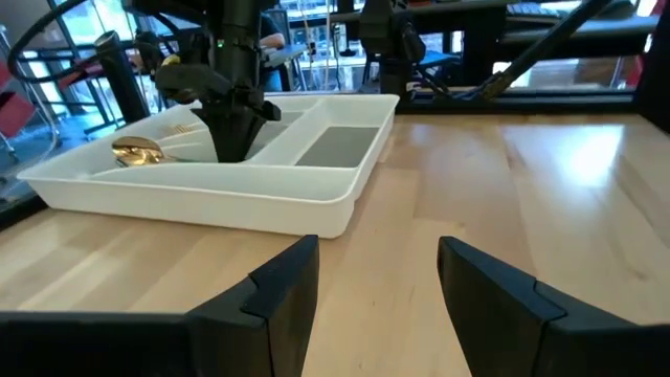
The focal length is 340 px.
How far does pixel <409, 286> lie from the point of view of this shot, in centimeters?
Close to 24.3 centimeters.
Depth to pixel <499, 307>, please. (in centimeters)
Roughly 6.9 centimeters from the viewpoint.
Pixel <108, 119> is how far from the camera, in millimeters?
I'd say 3663 millimeters.
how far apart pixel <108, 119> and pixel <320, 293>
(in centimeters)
That's roughly 431.8 centimeters.
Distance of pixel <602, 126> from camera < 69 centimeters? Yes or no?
Yes
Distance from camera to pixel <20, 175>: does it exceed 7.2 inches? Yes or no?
Yes
